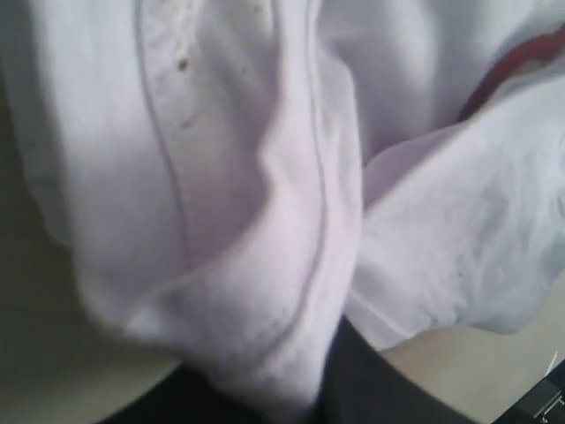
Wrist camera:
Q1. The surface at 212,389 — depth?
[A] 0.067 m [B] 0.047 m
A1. A

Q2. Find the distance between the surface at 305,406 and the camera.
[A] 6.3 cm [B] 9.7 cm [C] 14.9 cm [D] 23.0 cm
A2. A

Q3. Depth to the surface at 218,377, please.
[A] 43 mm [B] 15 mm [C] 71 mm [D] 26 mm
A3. C

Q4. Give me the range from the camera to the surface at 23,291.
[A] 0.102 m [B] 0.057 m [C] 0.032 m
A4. A

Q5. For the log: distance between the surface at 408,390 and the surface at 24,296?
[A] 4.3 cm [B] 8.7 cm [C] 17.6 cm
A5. B

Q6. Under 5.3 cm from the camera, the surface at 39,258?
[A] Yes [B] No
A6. B

